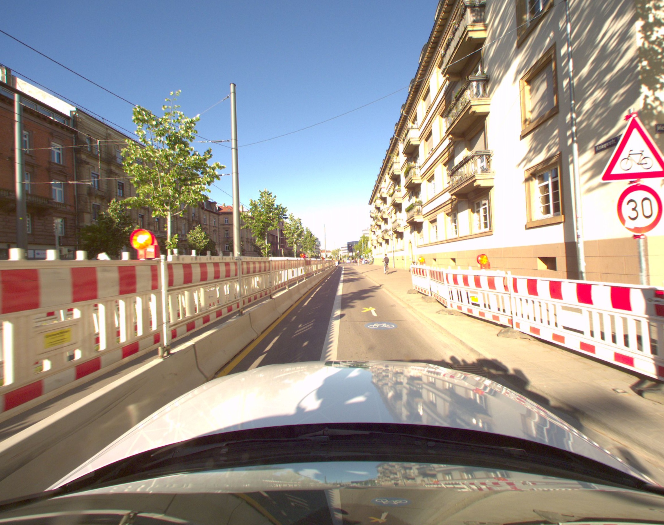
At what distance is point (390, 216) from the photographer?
39050 mm

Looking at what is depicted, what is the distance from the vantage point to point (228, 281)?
476 centimetres

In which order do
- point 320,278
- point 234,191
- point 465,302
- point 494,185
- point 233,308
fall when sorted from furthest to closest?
1. point 320,278
2. point 234,191
3. point 494,185
4. point 465,302
5. point 233,308

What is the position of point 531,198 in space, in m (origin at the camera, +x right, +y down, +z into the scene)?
(6.88, -2.17, 9.03)

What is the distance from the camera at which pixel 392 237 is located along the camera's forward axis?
36929 millimetres

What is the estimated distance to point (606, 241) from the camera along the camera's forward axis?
20.9 feet

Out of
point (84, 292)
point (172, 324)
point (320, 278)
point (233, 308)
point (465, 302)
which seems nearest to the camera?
point (84, 292)

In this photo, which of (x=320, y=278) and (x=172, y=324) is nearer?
(x=172, y=324)

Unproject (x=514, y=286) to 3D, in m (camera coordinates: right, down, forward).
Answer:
(3.12, 0.41, 4.52)

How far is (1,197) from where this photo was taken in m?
23.2

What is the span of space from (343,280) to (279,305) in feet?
36.5

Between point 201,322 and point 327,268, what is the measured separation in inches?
1033

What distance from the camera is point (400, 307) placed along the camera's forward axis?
814 cm

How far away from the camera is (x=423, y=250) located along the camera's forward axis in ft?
73.8

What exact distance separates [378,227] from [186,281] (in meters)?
51.8

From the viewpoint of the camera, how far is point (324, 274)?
25054 millimetres

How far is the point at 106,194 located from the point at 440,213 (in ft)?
128

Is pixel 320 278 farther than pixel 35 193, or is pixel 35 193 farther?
pixel 35 193

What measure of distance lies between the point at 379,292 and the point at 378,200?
39.5 m

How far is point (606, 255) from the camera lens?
6.43 m

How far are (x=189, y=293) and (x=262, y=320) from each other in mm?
2768

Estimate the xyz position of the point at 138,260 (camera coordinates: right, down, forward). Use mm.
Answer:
(-26931, -292, 39279)

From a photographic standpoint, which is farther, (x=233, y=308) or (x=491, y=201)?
(x=491, y=201)
